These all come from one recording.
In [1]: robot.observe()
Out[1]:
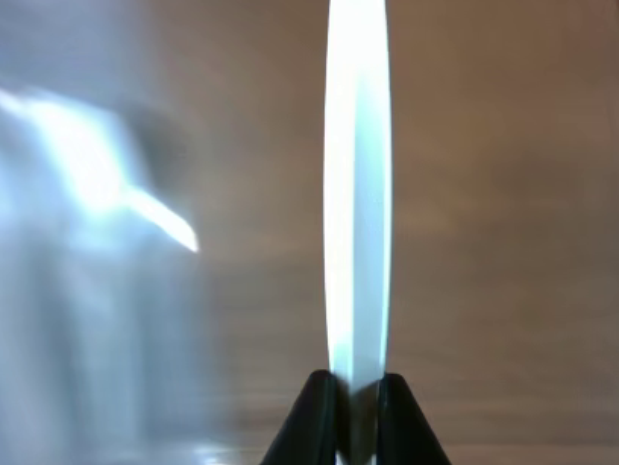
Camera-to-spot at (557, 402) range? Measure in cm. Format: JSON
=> {"estimate_cm": 18.5}
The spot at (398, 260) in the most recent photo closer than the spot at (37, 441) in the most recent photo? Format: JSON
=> {"estimate": true}
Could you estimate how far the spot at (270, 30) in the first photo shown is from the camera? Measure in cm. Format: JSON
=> {"estimate_cm": 20.0}
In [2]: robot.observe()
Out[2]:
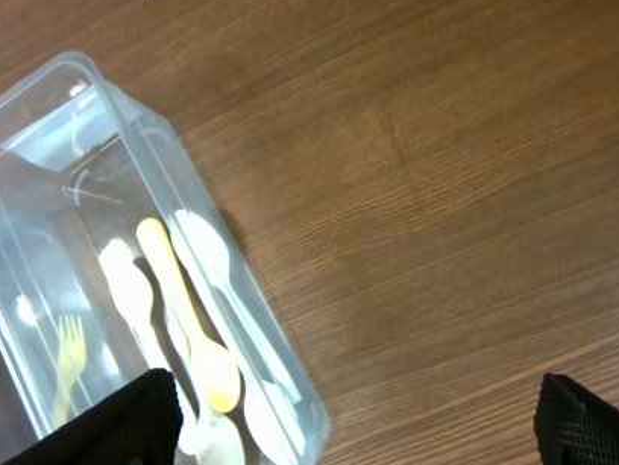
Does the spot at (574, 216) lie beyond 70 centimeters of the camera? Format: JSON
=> {"estimate": false}
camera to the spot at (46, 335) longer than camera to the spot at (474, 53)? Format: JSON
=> {"estimate": true}
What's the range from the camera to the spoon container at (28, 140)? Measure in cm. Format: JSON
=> {"estimate_cm": 37.5}
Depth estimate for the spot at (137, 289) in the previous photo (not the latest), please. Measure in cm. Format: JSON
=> {"estimate_cm": 23.9}
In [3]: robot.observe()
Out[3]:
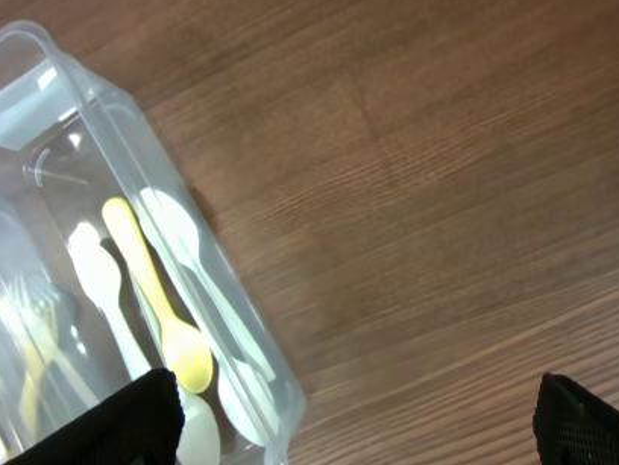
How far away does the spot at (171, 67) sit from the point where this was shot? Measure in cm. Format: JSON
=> {"estimate_cm": 39.3}
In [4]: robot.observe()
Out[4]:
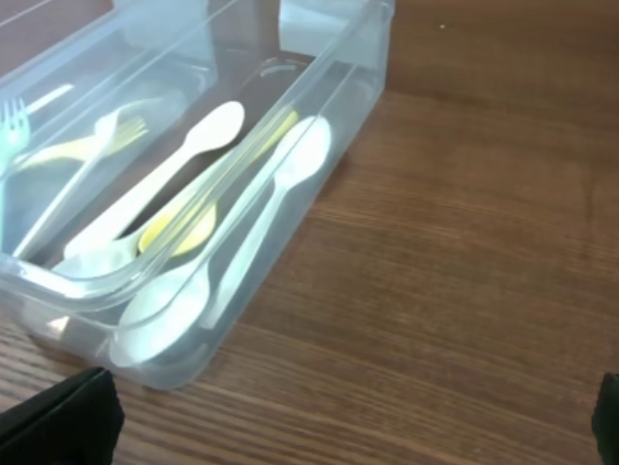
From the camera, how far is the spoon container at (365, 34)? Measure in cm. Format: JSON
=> {"estimate_cm": 30.1}
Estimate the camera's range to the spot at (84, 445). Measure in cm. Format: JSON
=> {"estimate_cm": 8.9}
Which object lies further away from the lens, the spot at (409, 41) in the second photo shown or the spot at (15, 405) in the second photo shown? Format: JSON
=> {"estimate": "spot at (15, 405) in the second photo shown"}
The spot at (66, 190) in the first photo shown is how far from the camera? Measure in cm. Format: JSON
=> {"estimate_cm": 24.3}
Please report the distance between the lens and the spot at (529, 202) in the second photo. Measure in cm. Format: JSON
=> {"estimate_cm": 33.1}
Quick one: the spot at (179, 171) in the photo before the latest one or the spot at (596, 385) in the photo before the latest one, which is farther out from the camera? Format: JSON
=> {"estimate": "spot at (179, 171) in the photo before the latest one"}
